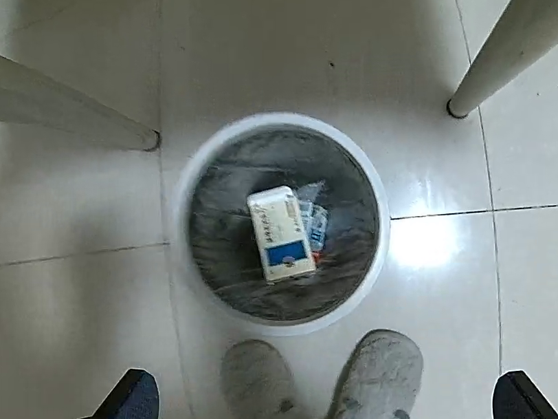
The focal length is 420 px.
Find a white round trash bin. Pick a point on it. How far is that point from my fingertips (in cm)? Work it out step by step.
Where the fingertips would meet: pixel (327, 372), depth: about 12.9 cm
White round trash bin: pixel (260, 153), depth: about 53.2 cm
Forward = object depth - fingertip depth = 53.2 - 12.9 = 40.3 cm
Right of the fingertips: about -8.3 cm
Down from the fingertips: about -17.0 cm
Straight-line distance = sqrt(forward^2 + right^2 + down^2) = sqrt(40.3^2 + (-8.3)^2 + (-17.0)^2) = 44.5 cm
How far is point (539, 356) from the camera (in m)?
0.73
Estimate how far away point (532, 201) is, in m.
0.71
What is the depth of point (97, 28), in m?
0.72
